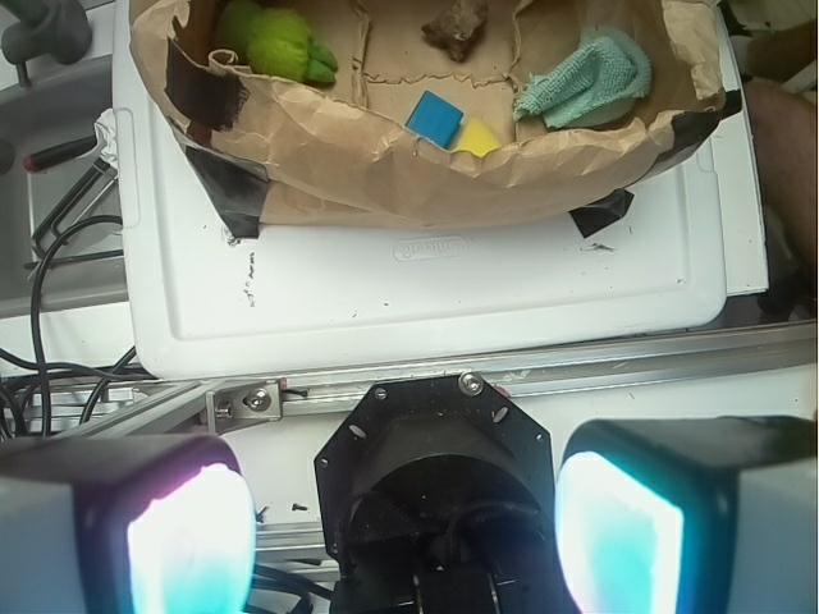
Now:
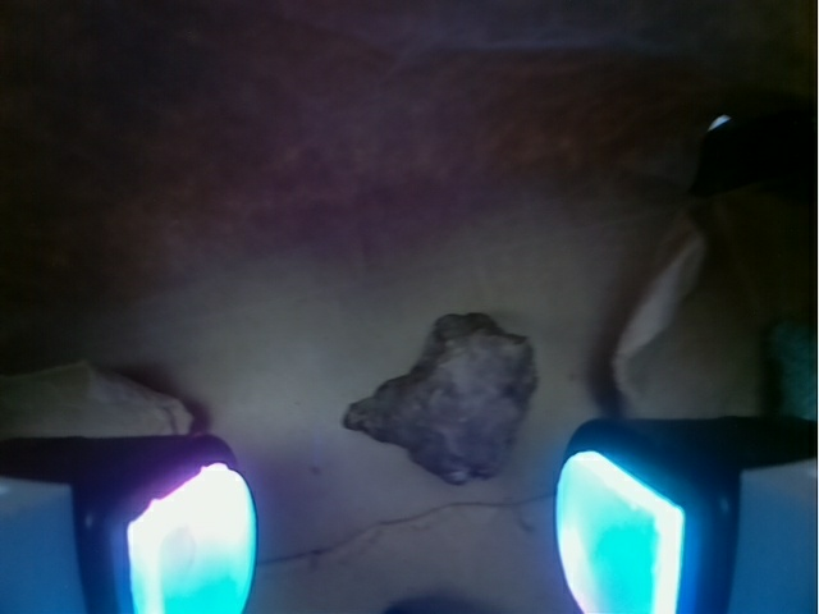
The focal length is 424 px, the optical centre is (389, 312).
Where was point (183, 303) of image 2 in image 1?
out of view
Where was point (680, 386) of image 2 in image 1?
[542, 45]
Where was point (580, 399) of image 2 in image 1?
[505, 44]
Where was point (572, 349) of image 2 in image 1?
[506, 27]
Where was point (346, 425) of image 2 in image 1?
[422, 32]
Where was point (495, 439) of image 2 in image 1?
[471, 26]
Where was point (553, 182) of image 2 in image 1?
out of view
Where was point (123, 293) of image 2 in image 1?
out of view
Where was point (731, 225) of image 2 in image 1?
out of view
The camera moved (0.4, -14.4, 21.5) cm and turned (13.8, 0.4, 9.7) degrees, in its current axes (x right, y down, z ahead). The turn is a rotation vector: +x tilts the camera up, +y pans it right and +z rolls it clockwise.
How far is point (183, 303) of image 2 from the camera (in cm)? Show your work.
Same point in image 1: out of view, so can't triangulate
Estimated depth ≈ 10.7 cm
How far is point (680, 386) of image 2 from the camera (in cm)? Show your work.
Same point in image 1: (542, 45)
Lens distortion: too large to triangulate
Estimated depth ≈ 10.0 cm
